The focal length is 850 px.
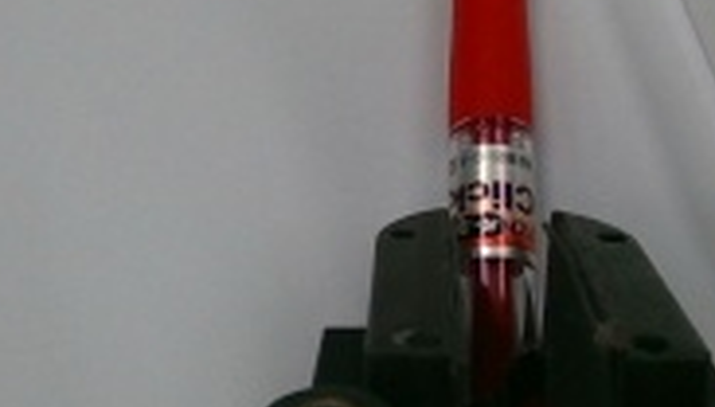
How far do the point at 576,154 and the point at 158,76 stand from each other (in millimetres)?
64

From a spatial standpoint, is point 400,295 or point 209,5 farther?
point 209,5

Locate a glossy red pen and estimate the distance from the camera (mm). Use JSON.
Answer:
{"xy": [490, 25], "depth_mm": 97}

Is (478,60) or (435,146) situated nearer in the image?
(478,60)

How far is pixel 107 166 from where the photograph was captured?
0.415ft

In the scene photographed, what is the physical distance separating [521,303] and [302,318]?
0.124ft

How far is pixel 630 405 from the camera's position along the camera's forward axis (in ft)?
0.215

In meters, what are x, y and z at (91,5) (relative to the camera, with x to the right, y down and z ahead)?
(-0.042, -0.031, 0.137)

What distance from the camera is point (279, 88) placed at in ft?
0.424

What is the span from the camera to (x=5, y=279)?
0.398 ft

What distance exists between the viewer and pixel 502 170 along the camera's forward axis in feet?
0.299

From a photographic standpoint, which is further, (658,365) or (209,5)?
(209,5)

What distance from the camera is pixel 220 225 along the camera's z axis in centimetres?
12.2

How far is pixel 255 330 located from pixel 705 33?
80mm

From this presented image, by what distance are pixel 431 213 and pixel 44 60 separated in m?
0.073

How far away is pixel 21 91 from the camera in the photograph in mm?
132

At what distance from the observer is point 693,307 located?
0.112 m

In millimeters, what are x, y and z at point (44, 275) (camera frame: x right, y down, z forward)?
(-43, 10, 121)
